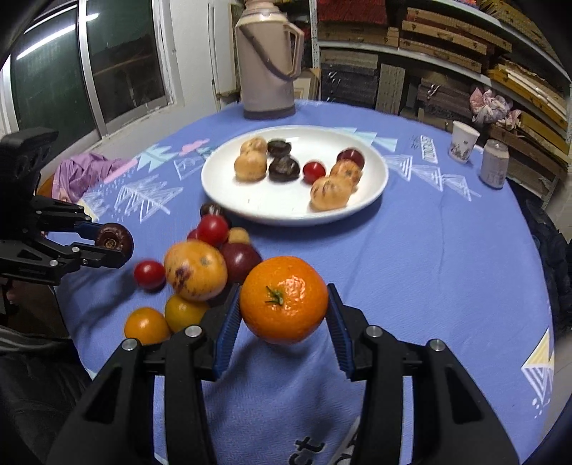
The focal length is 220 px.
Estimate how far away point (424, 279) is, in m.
0.180
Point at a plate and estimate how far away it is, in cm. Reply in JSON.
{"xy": [267, 202], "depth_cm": 26.4}
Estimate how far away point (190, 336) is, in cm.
7.2
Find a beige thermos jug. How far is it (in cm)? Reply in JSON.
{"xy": [269, 70], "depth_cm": 43.6}
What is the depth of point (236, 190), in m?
0.287
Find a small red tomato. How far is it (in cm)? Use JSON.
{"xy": [314, 170], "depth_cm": 27.1}
